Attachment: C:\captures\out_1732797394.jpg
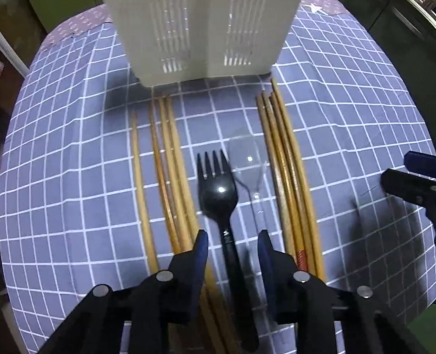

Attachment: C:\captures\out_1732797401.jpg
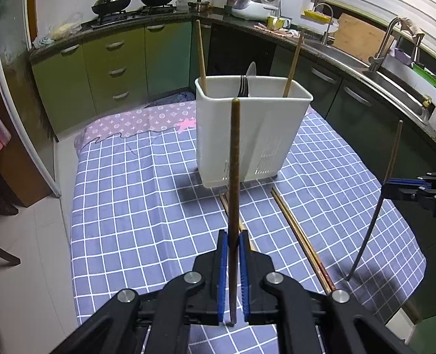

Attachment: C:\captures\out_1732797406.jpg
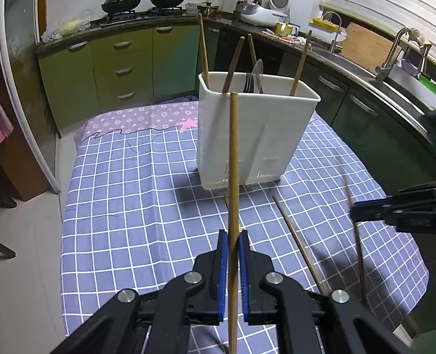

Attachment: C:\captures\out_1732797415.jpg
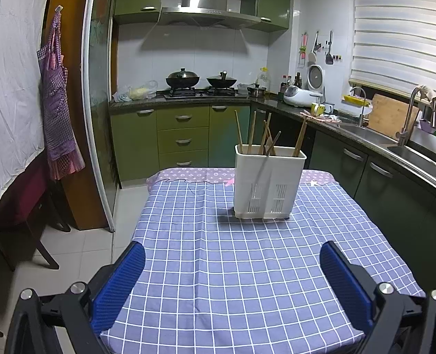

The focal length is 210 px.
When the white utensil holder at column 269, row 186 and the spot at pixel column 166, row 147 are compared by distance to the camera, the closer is the white utensil holder at column 269, row 186.
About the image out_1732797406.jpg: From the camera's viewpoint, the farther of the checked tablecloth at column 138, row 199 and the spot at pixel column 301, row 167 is the spot at pixel column 301, row 167.
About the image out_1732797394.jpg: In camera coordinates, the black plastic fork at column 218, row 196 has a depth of 17cm.
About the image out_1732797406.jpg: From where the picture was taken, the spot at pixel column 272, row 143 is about 27cm away.
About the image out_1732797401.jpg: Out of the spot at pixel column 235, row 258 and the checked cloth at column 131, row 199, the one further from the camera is the checked cloth at column 131, row 199.
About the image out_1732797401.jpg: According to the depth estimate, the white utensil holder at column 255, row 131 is 25cm from the camera.
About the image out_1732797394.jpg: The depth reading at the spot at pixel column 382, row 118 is 23cm.
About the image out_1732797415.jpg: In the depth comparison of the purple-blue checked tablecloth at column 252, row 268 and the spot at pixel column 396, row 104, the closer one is the purple-blue checked tablecloth at column 252, row 268.
